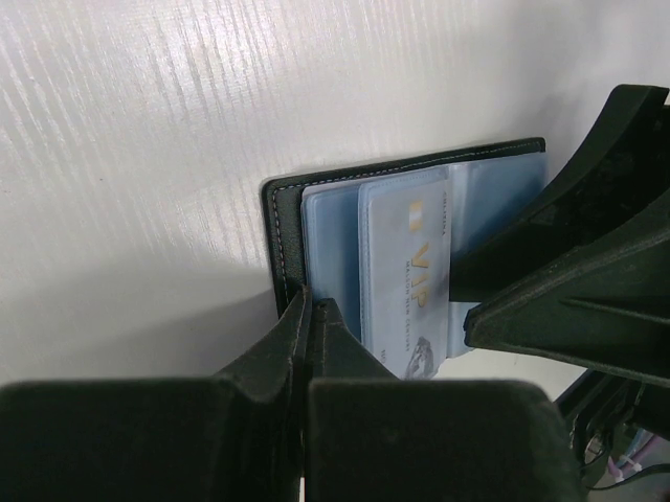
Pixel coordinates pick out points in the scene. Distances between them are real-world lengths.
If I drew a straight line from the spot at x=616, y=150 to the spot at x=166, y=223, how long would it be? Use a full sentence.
The actual distance between the spot at x=616, y=150 and the spot at x=166, y=223 is close to 178 mm.
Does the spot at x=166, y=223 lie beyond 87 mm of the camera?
yes
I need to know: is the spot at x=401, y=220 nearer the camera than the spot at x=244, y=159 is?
no
